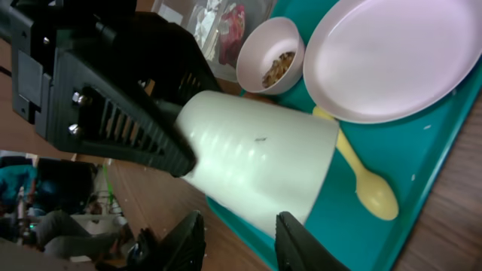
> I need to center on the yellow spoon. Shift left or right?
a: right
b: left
a
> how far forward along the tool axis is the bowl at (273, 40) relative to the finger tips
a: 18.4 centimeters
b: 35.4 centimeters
b
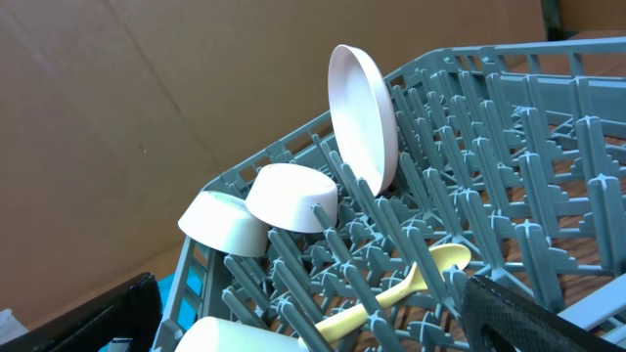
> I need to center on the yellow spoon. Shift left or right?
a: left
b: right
b
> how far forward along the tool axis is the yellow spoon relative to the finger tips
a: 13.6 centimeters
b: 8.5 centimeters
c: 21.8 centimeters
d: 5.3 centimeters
a
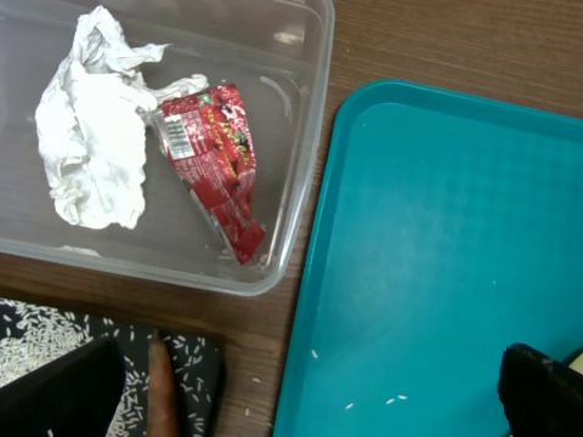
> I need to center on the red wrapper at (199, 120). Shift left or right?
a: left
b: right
a
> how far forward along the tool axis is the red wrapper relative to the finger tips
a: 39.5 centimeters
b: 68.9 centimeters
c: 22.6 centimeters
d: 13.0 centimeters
c
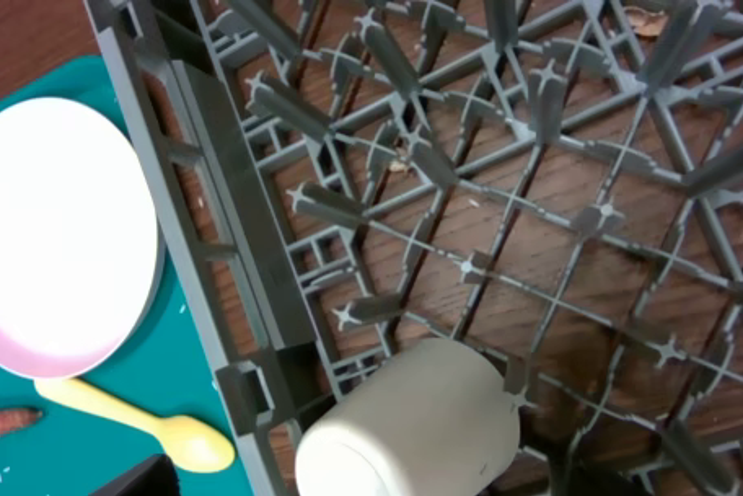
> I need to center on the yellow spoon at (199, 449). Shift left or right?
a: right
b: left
b
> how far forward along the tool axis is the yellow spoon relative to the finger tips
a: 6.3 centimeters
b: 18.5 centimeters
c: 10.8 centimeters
b
